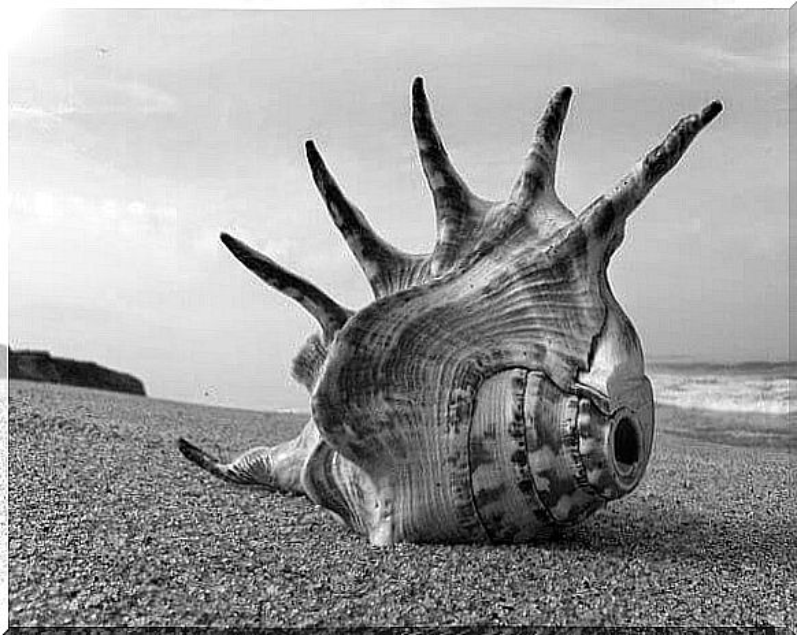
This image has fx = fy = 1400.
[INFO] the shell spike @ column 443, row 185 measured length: 45 millimetres.
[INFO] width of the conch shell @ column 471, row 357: 112 millimetres.
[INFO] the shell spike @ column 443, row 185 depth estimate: 344 millimetres.
